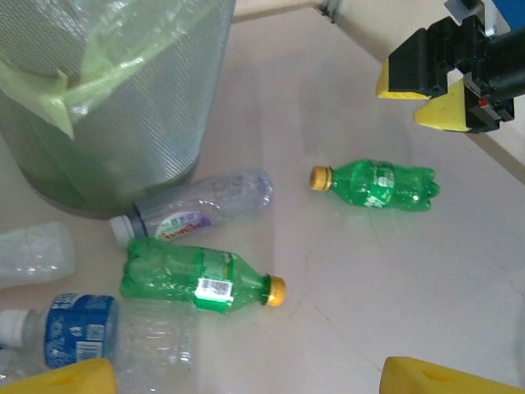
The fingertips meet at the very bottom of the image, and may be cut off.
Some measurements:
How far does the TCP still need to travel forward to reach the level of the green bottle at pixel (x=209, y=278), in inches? 9.1 inches forward.
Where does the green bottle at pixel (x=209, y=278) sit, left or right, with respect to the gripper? Left for the green bottle at pixel (x=209, y=278).
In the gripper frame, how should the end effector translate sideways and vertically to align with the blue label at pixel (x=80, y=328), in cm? In the gripper's own frame, pointing the fingers straight at the blue label at pixel (x=80, y=328) calls for a shift of 12.9 centimetres to the left and 12.4 centimetres down.
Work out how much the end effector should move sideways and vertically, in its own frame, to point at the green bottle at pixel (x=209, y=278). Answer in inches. Shift 1.3 inches to the left and 4.6 inches down.
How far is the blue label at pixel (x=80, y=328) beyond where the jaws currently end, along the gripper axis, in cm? Approximately 16.8 centimetres.
